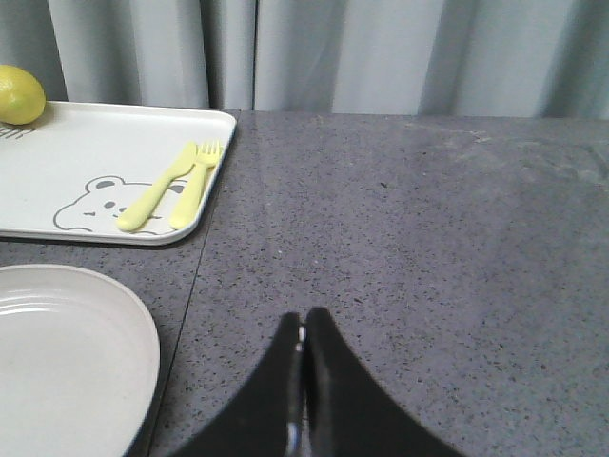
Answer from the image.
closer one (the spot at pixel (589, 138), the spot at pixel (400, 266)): the spot at pixel (400, 266)
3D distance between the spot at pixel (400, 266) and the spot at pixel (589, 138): 40.0 cm
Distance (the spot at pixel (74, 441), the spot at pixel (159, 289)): 12.0 cm
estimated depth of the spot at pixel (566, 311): 35.1 cm
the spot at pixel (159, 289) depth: 35.2 cm
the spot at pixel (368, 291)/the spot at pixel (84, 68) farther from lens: the spot at pixel (84, 68)
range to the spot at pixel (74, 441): 25.4 cm
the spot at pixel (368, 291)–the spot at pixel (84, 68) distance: 49.1 cm
